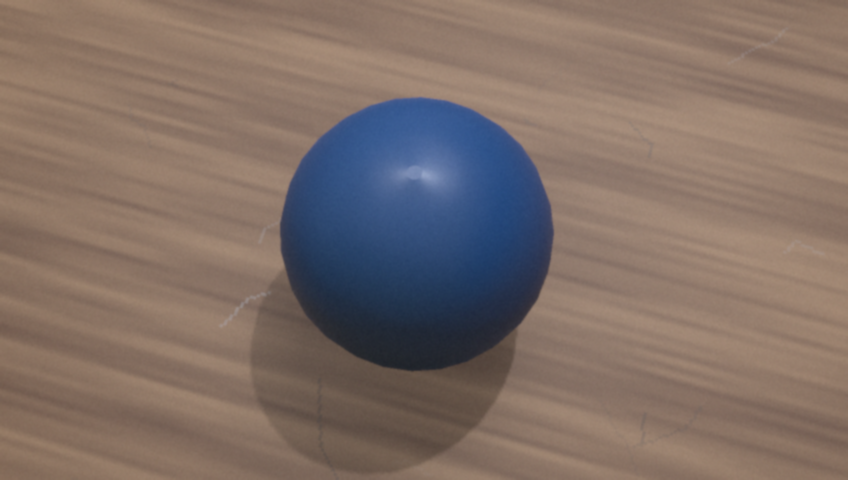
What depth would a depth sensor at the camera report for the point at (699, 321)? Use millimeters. Roughly 273mm from the viewpoint.
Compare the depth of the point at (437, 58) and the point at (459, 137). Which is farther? I'd go with the point at (437, 58).
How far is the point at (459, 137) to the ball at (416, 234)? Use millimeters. Around 22mm, point to point.
